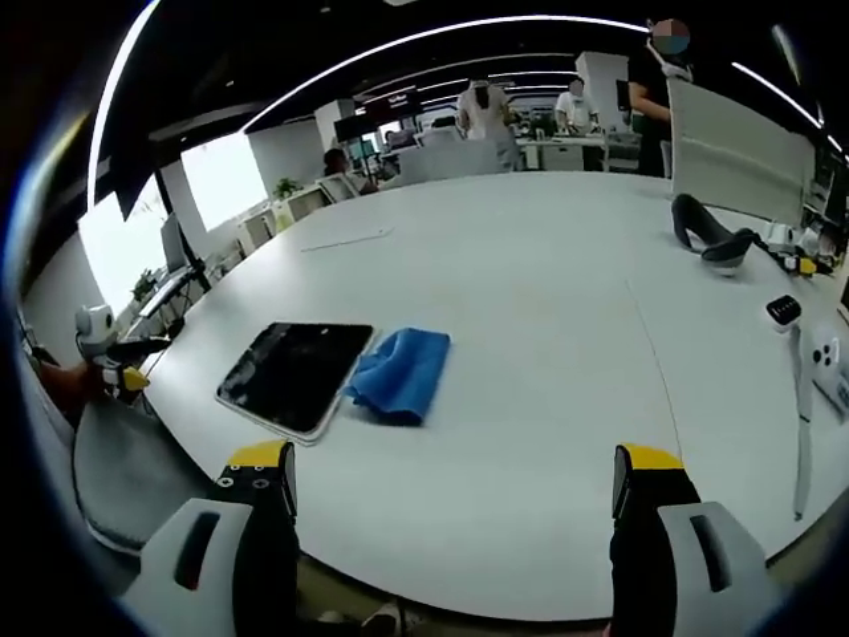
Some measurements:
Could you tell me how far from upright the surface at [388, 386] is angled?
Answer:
45°
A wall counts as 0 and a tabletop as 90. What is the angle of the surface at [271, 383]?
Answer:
90°
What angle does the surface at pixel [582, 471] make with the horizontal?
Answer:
0°
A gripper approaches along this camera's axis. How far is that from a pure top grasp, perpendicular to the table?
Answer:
54°
